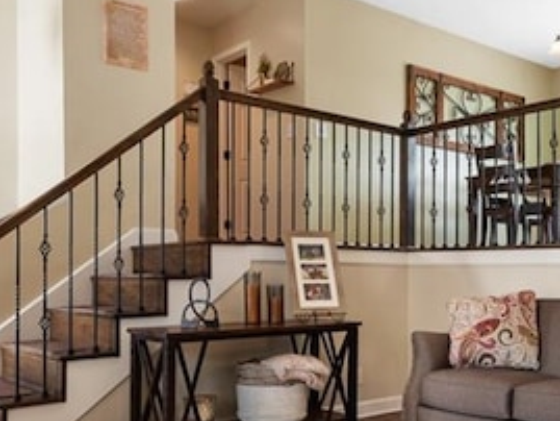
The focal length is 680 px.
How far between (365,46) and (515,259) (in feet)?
10.1

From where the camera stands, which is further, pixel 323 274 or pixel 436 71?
pixel 436 71

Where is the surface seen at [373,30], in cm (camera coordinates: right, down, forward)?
(94, -174, 677)

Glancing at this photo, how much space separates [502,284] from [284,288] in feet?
4.87

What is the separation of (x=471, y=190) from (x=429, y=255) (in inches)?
41.7

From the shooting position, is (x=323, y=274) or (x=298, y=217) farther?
(x=298, y=217)

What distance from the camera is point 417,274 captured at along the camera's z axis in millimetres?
5134

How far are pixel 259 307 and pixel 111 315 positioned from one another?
83cm

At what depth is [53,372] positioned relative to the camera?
12.5 ft

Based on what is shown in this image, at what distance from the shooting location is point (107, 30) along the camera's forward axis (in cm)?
513

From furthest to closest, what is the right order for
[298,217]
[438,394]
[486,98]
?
[486,98] → [298,217] → [438,394]

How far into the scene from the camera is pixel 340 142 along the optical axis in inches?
252

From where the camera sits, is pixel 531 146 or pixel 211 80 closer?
pixel 211 80

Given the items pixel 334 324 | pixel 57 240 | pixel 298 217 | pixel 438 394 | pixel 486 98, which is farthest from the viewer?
pixel 486 98

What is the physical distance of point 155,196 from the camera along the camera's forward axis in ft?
17.7

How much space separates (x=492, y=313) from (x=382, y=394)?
159cm

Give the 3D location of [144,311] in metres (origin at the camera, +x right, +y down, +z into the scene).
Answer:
(-0.75, 0.58, 4.01)

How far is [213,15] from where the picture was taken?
291 inches

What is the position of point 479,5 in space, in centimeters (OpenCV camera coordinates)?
(198, -201, 669)

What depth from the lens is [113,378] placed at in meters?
3.80

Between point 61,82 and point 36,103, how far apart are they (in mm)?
443

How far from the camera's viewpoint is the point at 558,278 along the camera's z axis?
410 centimetres

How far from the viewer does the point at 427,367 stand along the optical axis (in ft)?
11.7
